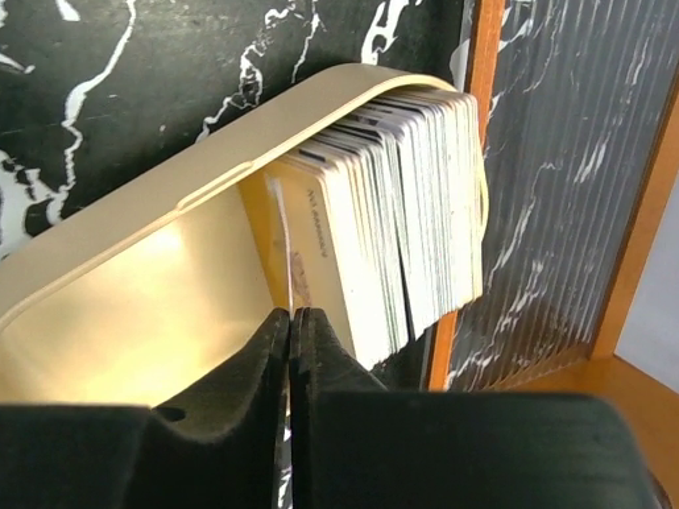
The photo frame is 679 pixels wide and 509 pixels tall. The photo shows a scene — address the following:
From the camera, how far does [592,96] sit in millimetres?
287

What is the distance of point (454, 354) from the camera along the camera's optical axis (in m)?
0.328

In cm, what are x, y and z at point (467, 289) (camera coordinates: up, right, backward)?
(-1.4, 5.0, -20.4)

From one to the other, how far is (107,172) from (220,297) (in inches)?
2.66

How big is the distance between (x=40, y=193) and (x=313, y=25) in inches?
4.30

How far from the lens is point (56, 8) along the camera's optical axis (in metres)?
0.143

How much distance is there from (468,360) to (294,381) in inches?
10.60

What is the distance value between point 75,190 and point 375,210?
0.322ft

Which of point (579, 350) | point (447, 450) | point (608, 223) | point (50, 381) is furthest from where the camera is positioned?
point (579, 350)

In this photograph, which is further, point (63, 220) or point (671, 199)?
point (671, 199)

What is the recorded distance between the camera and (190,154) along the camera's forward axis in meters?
0.170

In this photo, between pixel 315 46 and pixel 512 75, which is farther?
pixel 512 75

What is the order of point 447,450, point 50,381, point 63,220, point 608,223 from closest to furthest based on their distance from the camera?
point 447,450 < point 63,220 < point 50,381 < point 608,223

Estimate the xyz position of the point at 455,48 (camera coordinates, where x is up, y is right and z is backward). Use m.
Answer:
(0.088, 0.050, -0.224)

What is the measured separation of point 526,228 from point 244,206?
0.600ft

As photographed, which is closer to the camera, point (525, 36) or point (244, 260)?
point (244, 260)

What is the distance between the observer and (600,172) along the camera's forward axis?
0.321 meters

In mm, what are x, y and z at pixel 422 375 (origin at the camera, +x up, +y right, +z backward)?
(-72, 49, -310)

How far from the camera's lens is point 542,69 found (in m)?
0.258

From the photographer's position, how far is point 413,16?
206 mm

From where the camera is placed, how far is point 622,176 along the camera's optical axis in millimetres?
333

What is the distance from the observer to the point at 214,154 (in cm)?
16.4

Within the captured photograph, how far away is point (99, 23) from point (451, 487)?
0.165 metres
